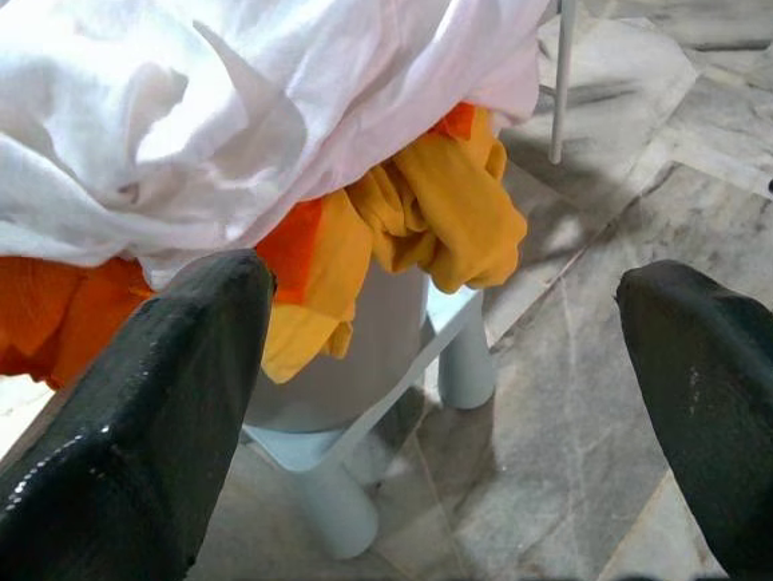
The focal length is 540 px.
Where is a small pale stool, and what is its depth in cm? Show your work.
Location: (337, 505)
Endpoints: (295, 483), (482, 297)
Apparent size = sqrt((482 - 295)^2 + (483 - 297)^2) = 264 px
Actual size: about 28.0 cm
Depth = focal length * actual size / apparent size = 540 * 28.0 / 264 = 57.3 cm
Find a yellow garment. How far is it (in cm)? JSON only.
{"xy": [432, 208], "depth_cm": 25.9}
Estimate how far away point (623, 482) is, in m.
0.75
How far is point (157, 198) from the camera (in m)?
0.17
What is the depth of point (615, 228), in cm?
103.5
